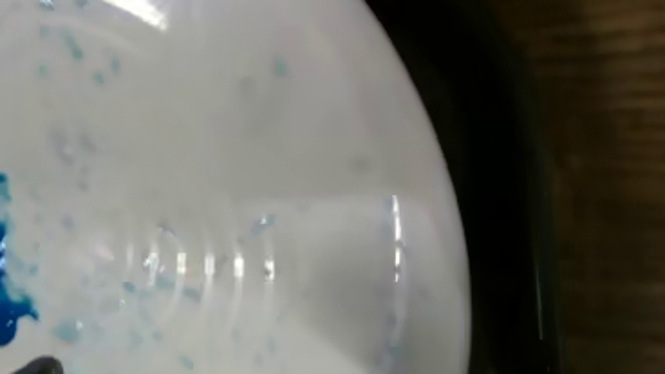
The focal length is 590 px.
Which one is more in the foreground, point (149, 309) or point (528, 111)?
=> Point (528, 111)
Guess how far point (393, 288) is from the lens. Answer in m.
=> 0.117 metres
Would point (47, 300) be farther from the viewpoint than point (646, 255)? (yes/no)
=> Yes
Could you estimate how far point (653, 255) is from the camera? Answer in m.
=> 0.112 metres
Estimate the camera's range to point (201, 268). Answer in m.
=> 0.132 metres
